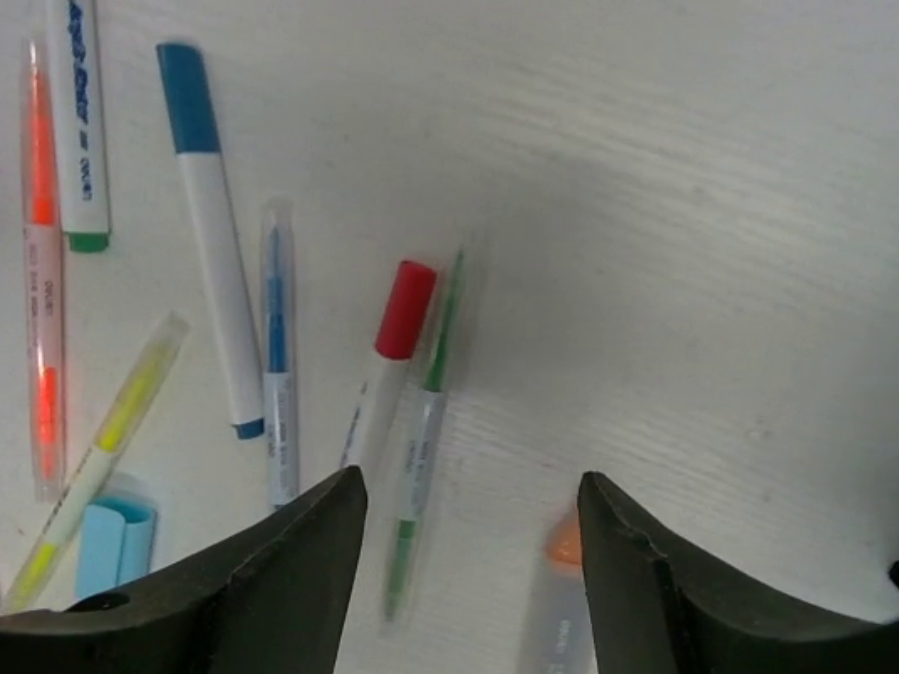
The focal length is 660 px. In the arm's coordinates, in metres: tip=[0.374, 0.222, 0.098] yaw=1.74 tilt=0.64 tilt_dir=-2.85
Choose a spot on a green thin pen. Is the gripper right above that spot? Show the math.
Green thin pen: pixel (416, 455)
Spot straight below the gripper: (501, 404)
Error right in the picture: about -0.030 m
Error up in the picture: about -0.019 m
Picture right, in the arm's axes = (cos(yaw), sin(yaw)) = (cos(1.74), sin(1.74)) = (-0.168, 0.986)
Picture up, in the arm's axes = (-sin(yaw), cos(yaw)) = (-0.986, -0.168)
Move = error right * picture right + error up * picture up = -0.030 * (-0.168, 0.986) + (-0.019) * (-0.986, -0.168) = (0.024, -0.026) m
New position = tip + move = (0.374, 0.222) + (0.024, -0.026) = (0.398, 0.196) m
Distance to move = sqrt(0.024^2 + (-0.026)^2) = 0.035 m
Lined up (within 0.02 m)? 0.035 >= 0.02, so no
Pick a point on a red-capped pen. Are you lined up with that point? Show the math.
Red-capped pen: pixel (391, 352)
Spot straight below the gripper: (501, 404)
Error right in the picture: about -0.034 m
Error up in the picture: about 0.018 m
Picture right, in the arm's axes = (cos(yaw), sin(yaw)) = (cos(1.74), sin(1.74)) = (-0.168, 0.986)
Picture up, in the arm's axes = (-sin(yaw), cos(yaw)) = (-0.986, -0.168)
Move = error right * picture right + error up * picture up = -0.034 * (-0.168, 0.986) + 0.018 * (-0.986, -0.168) = (-0.012, -0.037) m
New position = tip + move = (0.374, 0.222) + (-0.012, -0.037) = (0.362, 0.185) m
Distance to move = sqrt((-0.012)^2 + (-0.037)^2) = 0.039 m
Lined up (within 0.02 m)? 0.039 >= 0.02, so no
